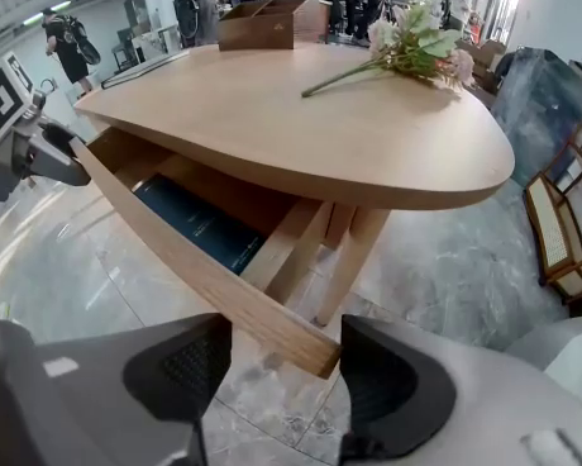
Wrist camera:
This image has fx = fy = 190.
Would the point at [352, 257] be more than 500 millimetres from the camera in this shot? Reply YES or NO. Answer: NO
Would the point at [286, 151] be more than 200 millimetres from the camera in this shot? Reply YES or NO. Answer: NO
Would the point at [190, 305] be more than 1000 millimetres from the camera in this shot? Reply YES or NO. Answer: NO
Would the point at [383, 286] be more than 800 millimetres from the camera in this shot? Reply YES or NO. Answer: NO
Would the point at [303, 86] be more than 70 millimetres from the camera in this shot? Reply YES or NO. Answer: YES
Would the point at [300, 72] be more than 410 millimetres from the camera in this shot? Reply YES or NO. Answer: NO
